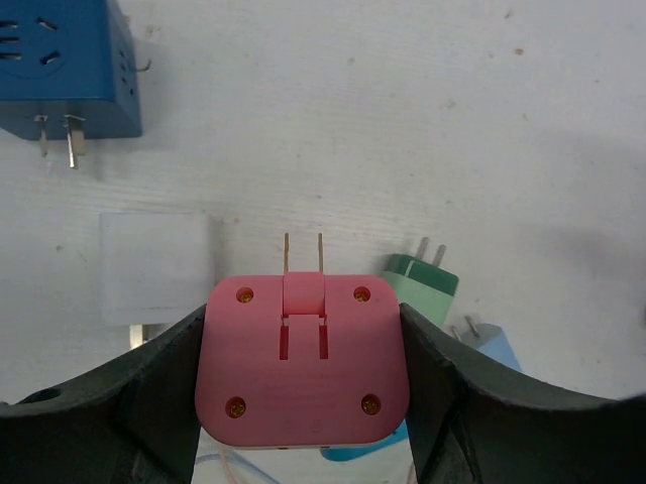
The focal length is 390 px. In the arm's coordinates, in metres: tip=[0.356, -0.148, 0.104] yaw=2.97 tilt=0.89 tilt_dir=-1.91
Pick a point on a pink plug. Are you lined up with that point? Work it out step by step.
Pink plug: at (301, 368)
Spot straight below the gripper: (307, 310)
Gap right in the picture ≈ -0.008 m
Gap up in the picture ≈ -0.015 m
Picture right, in the arm's axes = (cos(yaw), sin(yaw)) = (cos(2.97), sin(2.97)) = (-0.985, 0.171)
Picture up, in the arm's axes = (-sin(yaw), cos(yaw)) = (-0.171, -0.985)
Move = gap right × picture right + gap up × picture up = -0.008 × (-0.985, 0.171) + (-0.015) × (-0.171, -0.985) = (0.010, 0.013) m
Goal = tip + move = (0.356, -0.148) + (0.010, 0.013) = (0.366, -0.135) m
Length of the move = √(0.010² + 0.013²) = 0.016 m
Lined up (within 0.02 m)? 0.016 < 0.02, so yes
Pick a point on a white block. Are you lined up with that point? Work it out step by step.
White block: at (157, 256)
Spot straight below the gripper: (307, 310)
Gap right in the picture ≈ -0.065 m
Gap up in the picture ≈ 0.019 m
Picture right, in the arm's axes = (cos(yaw), sin(yaw)) = (cos(2.97), sin(2.97)) = (-0.985, 0.171)
Picture up, in the arm's axes = (-sin(yaw), cos(yaw)) = (-0.171, -0.985)
Move = gap right × picture right + gap up × picture up = -0.065 × (-0.985, 0.171) + 0.019 × (-0.171, -0.985) = (0.061, -0.030) m
Goal = tip + move = (0.356, -0.148) + (0.061, -0.030) = (0.417, -0.178) m
Length of the move = √(0.061² + (-0.030)²) = 0.068 m
Lined up (within 0.02 m)? 0.068 ≥ 0.02, so no
